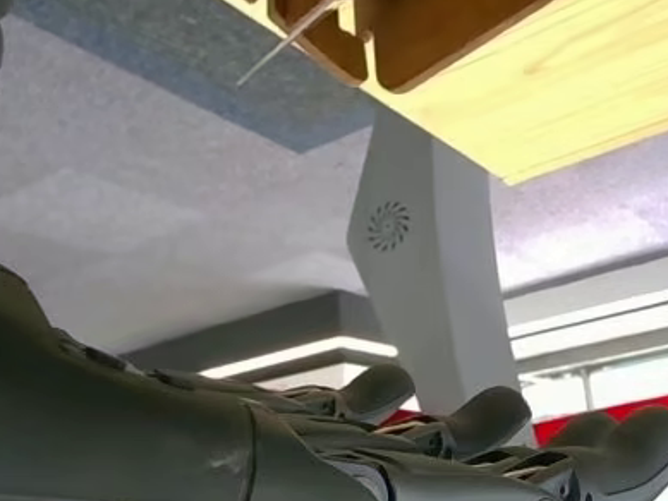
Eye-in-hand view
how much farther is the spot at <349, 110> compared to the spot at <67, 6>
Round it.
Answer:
35 cm.
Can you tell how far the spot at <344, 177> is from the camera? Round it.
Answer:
233 cm.
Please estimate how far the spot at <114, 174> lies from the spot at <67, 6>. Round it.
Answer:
78 cm.
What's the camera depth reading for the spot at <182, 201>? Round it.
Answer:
249 cm.
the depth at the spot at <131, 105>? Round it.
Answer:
195 cm.
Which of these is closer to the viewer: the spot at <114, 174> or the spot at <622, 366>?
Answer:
The spot at <114, 174>.
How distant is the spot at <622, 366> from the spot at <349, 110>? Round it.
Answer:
257 cm.
